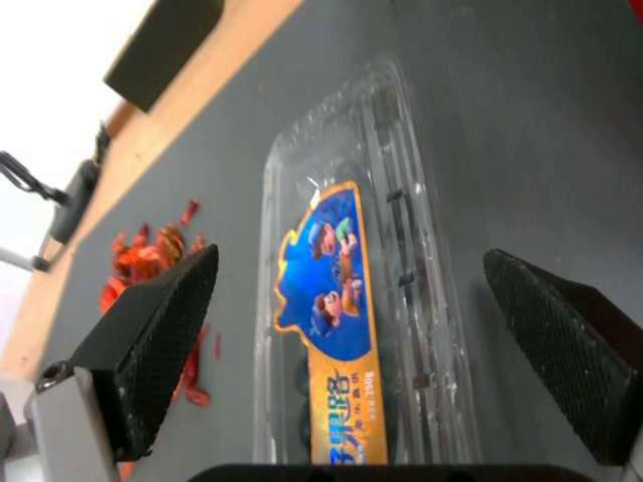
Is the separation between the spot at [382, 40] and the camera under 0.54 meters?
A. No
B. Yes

B

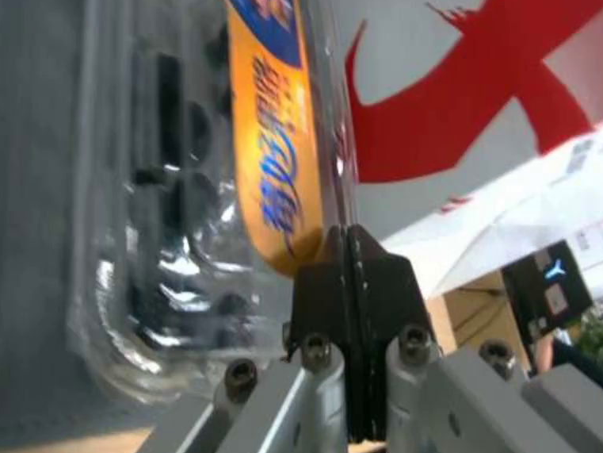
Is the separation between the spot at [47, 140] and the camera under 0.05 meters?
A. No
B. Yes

A

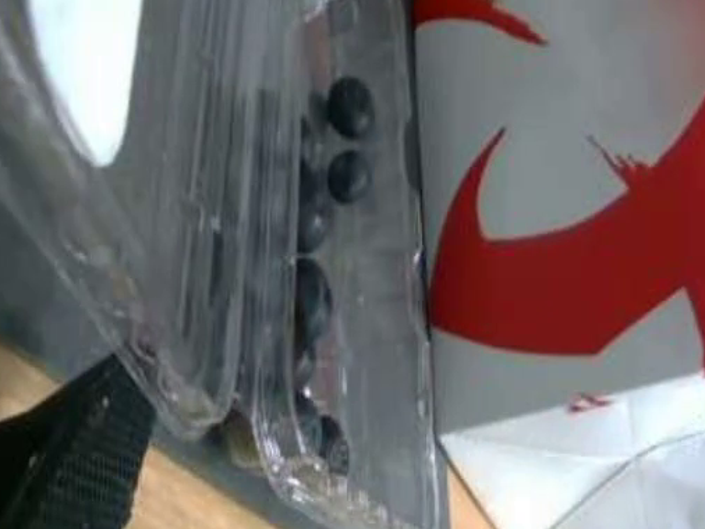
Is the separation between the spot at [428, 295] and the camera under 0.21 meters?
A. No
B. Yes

A

